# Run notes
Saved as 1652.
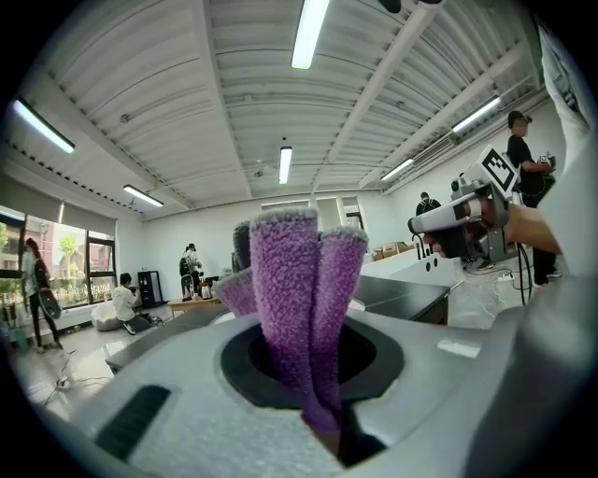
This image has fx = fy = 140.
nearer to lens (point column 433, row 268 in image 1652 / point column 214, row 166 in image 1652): Point column 433, row 268 in image 1652.
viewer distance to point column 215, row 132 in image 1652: 1.68 m.
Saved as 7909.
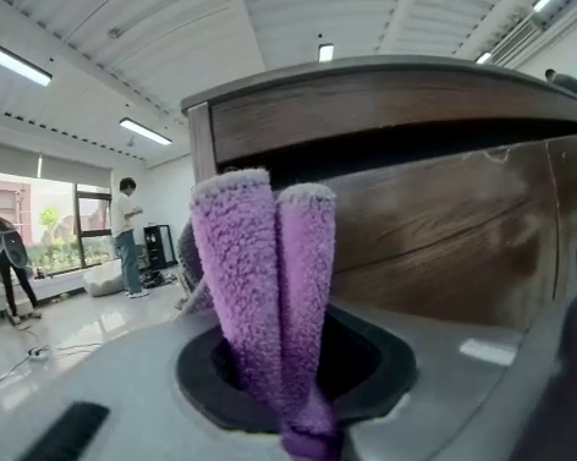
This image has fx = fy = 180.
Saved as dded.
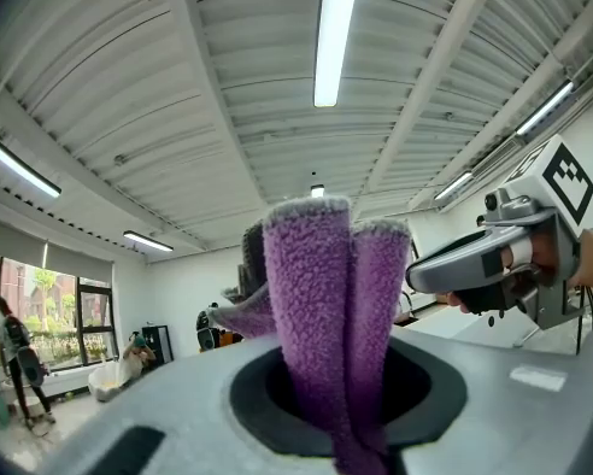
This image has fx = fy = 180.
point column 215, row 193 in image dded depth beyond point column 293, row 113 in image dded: 1.09 m.
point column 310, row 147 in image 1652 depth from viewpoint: 2.59 m.
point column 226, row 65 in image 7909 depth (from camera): 1.92 m.
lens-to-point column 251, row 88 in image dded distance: 1.39 m.
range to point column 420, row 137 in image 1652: 2.24 m.
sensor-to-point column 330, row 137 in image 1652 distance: 2.38 m.
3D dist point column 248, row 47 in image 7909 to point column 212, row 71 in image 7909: 0.77 m.
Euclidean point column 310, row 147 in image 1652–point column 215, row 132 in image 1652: 1.77 m.
